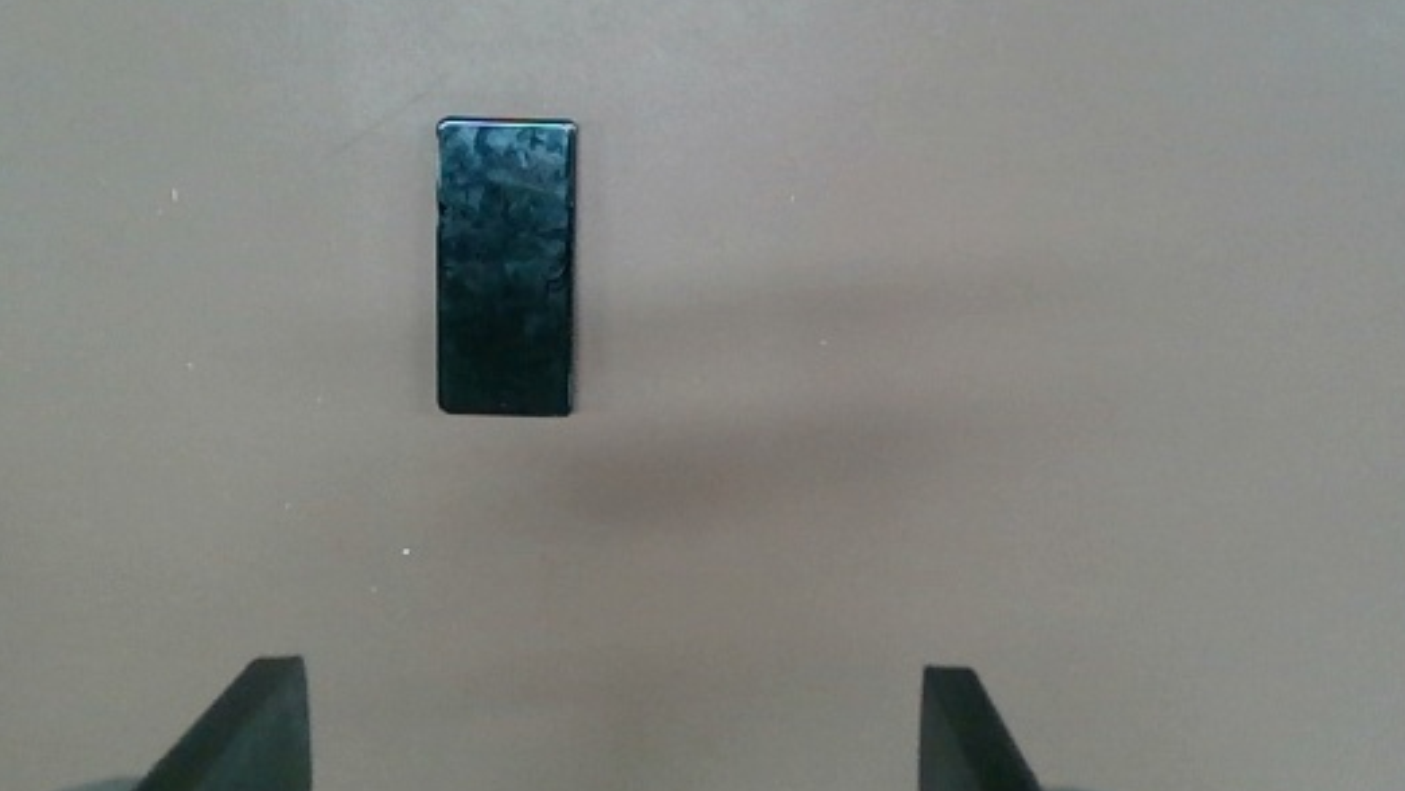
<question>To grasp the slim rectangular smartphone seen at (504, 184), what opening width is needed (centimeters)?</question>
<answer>I'd say 7.1 cm.</answer>
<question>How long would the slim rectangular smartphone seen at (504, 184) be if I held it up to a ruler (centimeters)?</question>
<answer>It's about 15.5 cm long.</answer>
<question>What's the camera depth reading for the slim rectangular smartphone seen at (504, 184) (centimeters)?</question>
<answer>The camera is 54.1 cm from the slim rectangular smartphone seen at (504, 184).</answer>
